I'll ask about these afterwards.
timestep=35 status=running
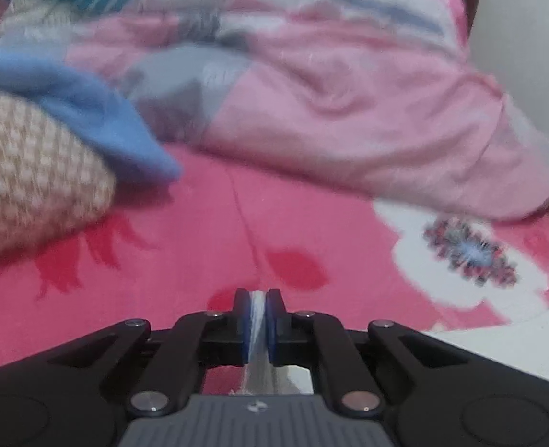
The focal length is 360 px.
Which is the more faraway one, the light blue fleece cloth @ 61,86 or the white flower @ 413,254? white flower
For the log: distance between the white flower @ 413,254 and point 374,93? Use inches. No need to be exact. 9
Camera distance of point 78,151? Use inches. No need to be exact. 9
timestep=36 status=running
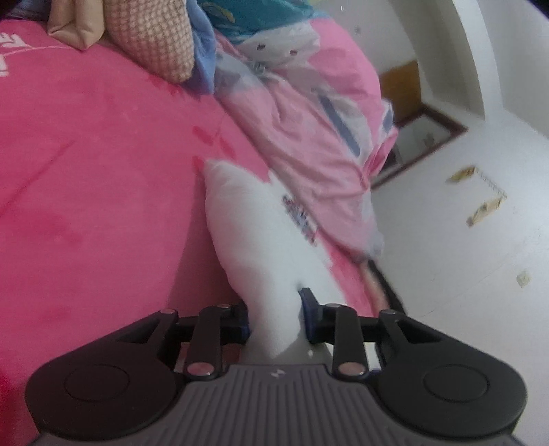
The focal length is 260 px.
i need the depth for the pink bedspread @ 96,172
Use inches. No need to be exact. 6
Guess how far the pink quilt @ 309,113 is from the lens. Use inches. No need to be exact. 26
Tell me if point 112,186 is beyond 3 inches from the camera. Yes.
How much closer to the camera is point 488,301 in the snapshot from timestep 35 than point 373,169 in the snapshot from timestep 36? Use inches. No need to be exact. 27
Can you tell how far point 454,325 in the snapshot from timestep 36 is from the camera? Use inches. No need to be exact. 49
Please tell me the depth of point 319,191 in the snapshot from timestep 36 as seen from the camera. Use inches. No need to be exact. 26
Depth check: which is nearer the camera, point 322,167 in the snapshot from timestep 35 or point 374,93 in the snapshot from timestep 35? point 322,167 in the snapshot from timestep 35
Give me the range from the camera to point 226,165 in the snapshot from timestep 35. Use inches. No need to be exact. 15
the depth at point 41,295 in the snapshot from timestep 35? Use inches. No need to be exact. 7
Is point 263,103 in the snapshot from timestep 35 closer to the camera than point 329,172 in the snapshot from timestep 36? Yes.
